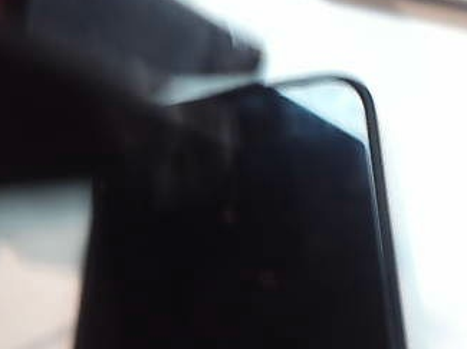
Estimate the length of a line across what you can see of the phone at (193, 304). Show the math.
True size ≈ 7.9 cm
Endpoints: (82, 304), (398, 304)
Apparent size = 398 - 82 = 316 px
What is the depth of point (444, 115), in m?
0.174
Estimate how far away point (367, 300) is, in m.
0.149
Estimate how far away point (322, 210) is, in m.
0.164
